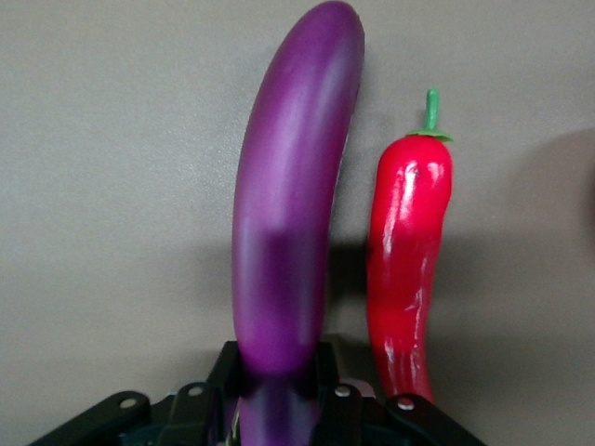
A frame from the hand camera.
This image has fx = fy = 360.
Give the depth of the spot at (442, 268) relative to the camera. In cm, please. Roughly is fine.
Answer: 17
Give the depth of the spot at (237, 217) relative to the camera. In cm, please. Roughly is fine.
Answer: 13
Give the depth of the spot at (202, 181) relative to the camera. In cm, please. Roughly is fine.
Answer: 17
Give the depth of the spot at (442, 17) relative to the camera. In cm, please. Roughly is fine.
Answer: 17
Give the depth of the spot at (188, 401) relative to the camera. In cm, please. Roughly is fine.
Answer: 11
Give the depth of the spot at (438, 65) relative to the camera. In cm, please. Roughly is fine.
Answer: 17
